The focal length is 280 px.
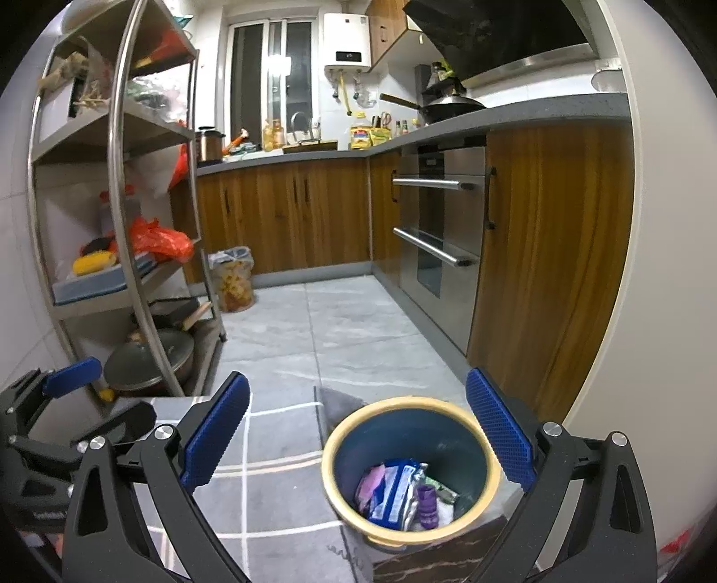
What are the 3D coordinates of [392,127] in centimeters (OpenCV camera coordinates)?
(23.3, -120.5, 169.3)

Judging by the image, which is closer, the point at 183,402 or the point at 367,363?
the point at 183,402

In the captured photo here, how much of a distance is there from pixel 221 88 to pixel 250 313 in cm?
187.8

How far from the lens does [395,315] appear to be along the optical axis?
4.243ft

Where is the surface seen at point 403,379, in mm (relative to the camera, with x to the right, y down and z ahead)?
(145, 274, 883)

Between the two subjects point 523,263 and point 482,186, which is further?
point 482,186

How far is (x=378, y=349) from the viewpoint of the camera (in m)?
1.05

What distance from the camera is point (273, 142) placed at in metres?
1.81

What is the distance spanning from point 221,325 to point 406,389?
0.79 m

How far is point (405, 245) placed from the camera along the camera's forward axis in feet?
3.81

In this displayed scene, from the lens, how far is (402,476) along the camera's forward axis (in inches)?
16.63

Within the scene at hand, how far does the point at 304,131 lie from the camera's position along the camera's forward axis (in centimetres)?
190.4

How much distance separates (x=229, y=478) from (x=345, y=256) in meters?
1.49

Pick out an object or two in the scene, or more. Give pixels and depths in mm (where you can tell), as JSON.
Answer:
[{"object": "oven", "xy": [438, 241], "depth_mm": 878}, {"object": "white wall", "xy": [663, 269]}, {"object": "grey checked cloth", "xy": [268, 449], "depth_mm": 391}, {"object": "small lined waste basket", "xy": [233, 278], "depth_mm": 1301}, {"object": "steel shelf rack", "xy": [121, 224]}, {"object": "small purple bottle", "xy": [425, 500], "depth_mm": 359}]

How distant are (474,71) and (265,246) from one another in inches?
62.16

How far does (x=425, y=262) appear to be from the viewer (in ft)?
3.31

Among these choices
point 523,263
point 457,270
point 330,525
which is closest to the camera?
point 330,525

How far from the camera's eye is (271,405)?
0.49 meters
